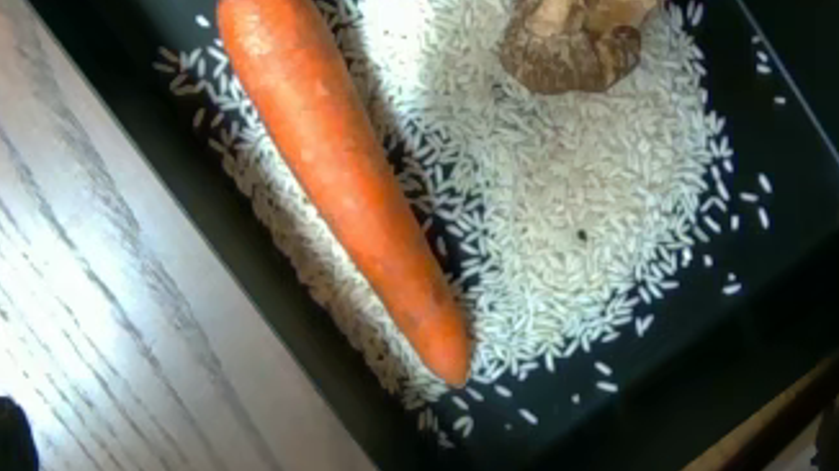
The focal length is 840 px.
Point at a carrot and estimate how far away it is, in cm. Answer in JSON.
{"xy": [279, 39], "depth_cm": 22.7}
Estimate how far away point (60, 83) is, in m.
0.25
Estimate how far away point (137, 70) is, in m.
0.25
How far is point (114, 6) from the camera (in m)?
0.25
